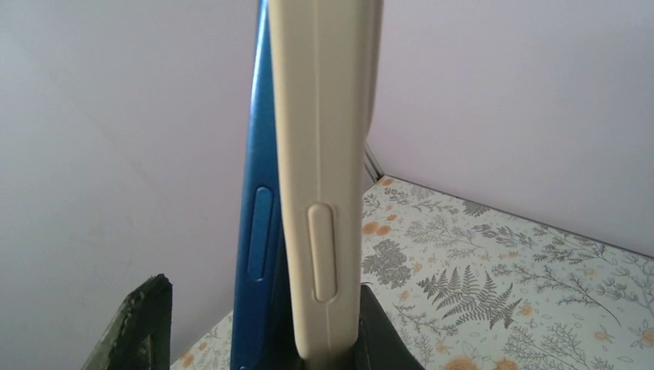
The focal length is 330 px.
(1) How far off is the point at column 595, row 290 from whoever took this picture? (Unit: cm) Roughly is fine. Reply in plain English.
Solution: Maybe 41 centimetres.
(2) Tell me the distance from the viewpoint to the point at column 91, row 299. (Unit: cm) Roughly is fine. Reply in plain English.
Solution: I'd say 68 centimetres.
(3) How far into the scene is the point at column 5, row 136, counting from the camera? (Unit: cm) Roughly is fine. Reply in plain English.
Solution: Looks like 56 centimetres.
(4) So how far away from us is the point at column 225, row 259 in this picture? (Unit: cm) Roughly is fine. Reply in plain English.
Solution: The point at column 225, row 259 sits about 79 centimetres away.
